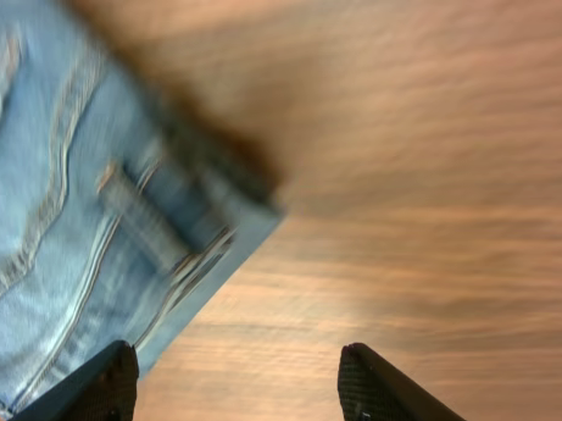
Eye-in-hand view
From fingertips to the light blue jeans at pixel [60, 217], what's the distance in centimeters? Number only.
17.0
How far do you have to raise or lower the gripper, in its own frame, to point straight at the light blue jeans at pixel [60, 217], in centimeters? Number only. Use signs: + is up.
-2.3
